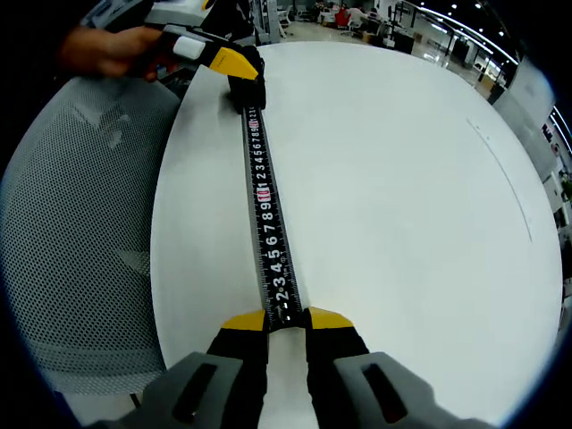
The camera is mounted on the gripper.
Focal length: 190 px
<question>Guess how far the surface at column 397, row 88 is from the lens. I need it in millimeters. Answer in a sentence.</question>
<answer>The estimated depth of the surface at column 397, row 88 from the camera is 250 millimeters.</answer>
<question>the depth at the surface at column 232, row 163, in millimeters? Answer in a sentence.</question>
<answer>The range from the camera to the surface at column 232, row 163 is 182 millimeters.</answer>
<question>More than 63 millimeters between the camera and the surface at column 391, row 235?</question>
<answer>Yes</answer>
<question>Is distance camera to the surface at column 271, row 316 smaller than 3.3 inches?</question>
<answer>No</answer>
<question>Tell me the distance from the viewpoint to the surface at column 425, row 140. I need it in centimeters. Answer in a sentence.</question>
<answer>From the lens, the surface at column 425, row 140 is about 18.9 centimeters away.</answer>
